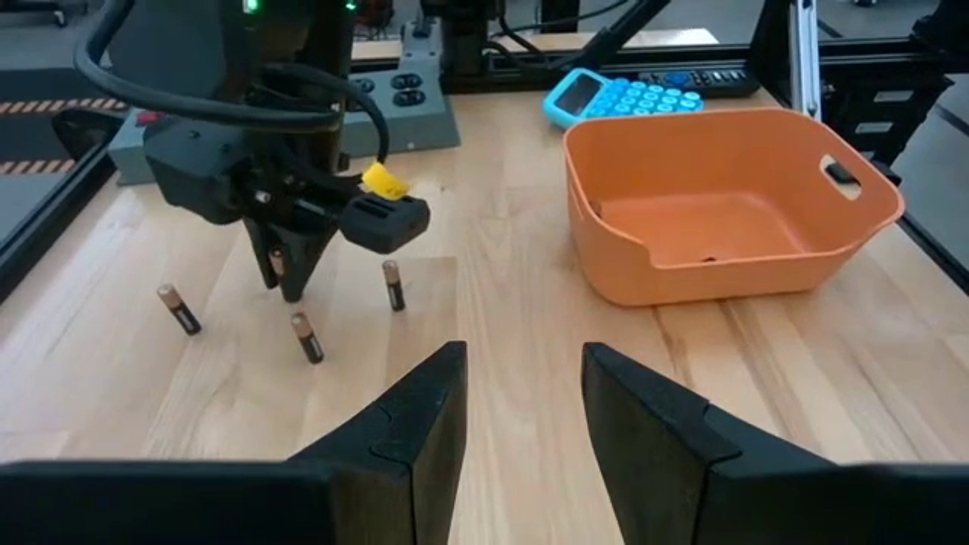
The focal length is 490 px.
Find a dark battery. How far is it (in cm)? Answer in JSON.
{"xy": [170, 295], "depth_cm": 32.2}
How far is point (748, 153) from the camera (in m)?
0.406
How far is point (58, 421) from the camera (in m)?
0.299
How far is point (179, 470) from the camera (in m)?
0.034
